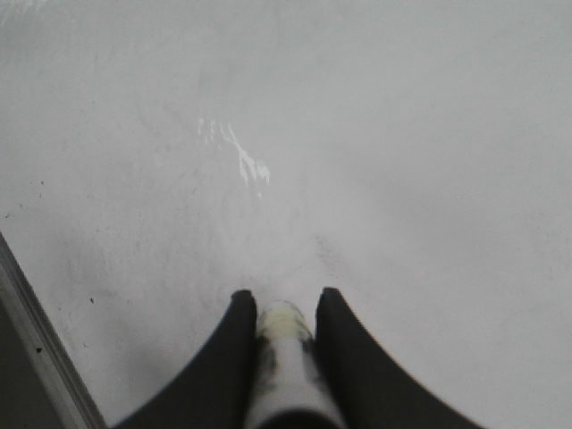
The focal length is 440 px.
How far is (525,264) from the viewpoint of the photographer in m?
0.164

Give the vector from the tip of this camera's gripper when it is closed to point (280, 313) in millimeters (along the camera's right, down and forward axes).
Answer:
(-4, 11, 56)

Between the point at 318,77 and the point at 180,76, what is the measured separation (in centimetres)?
8.3

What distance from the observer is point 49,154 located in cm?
26.9

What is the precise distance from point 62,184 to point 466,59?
0.746ft

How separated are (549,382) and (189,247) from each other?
16.0cm

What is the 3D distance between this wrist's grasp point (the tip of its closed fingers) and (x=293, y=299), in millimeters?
77

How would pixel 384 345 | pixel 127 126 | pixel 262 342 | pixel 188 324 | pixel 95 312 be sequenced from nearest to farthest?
pixel 262 342 → pixel 384 345 → pixel 188 324 → pixel 95 312 → pixel 127 126

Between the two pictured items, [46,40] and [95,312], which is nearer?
[95,312]

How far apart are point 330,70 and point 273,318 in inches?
5.07

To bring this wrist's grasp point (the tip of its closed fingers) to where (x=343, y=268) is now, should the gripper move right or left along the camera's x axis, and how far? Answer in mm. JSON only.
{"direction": "right", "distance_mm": 23}

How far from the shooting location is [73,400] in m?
0.223

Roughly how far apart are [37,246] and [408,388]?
24.9 centimetres

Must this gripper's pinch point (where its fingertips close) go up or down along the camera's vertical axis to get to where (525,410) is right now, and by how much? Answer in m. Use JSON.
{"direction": "down", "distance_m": 0.040}

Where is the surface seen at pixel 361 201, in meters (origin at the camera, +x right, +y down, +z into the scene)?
(0.032, -0.002, 0.192)

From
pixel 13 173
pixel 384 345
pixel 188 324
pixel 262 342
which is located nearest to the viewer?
pixel 262 342

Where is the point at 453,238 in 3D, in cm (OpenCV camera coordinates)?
(6.5, 1.3, 17.5)

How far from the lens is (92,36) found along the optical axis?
280 mm

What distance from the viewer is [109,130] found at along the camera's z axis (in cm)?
25.6

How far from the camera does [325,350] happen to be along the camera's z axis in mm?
90

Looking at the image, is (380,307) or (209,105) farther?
(209,105)

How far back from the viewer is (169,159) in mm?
236

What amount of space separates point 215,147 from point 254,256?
62 mm

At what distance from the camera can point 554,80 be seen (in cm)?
17.5

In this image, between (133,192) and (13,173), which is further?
(13,173)

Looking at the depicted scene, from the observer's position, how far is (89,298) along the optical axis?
0.235 meters

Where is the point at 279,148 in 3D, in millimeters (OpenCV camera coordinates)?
(-5, -27, 213)
